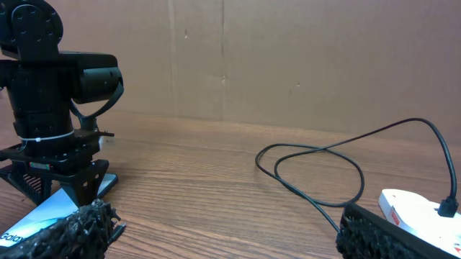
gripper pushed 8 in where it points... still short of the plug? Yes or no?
no

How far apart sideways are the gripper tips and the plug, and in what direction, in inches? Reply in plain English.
For the plug: 10 in right.

